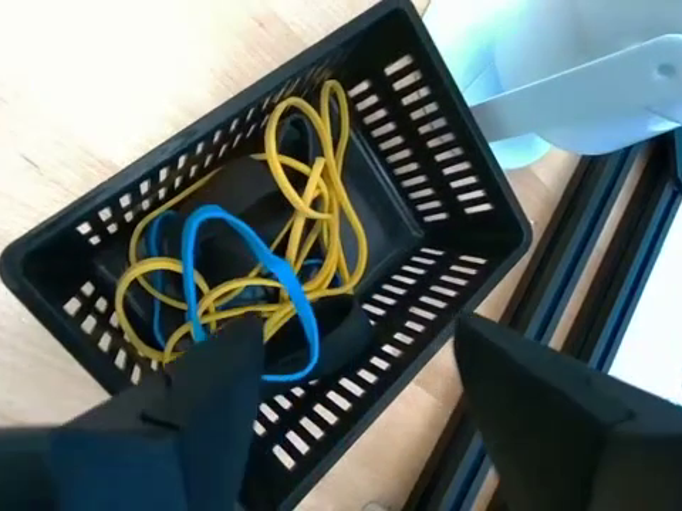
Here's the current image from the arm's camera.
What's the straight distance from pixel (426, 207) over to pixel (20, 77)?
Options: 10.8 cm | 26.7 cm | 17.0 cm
17.0 cm
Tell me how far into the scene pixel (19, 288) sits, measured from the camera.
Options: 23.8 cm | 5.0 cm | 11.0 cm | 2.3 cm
11.0 cm
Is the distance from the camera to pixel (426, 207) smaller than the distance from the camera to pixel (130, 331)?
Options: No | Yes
No
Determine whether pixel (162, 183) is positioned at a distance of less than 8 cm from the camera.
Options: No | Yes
No
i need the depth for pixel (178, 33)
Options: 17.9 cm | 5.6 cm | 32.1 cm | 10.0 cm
17.9 cm
